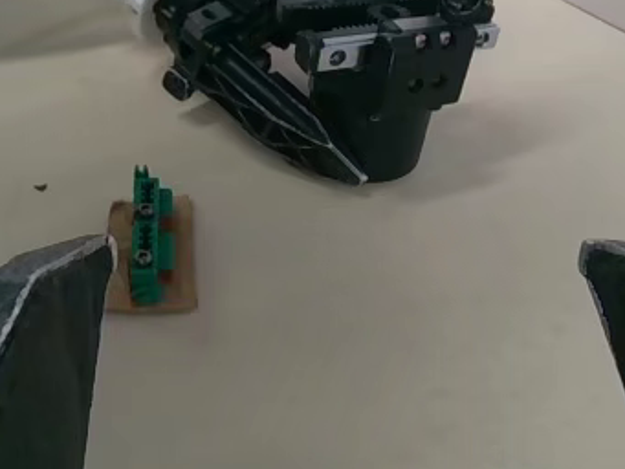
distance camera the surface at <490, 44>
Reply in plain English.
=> Around 10.2 inches.
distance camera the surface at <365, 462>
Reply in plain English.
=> Around 7.3 inches.
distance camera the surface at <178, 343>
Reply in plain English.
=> Around 8.1 inches.
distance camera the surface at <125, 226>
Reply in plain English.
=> Around 9.4 inches.
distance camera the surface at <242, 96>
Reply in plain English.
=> Around 10.4 inches.
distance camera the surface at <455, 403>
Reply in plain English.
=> Around 7.9 inches.
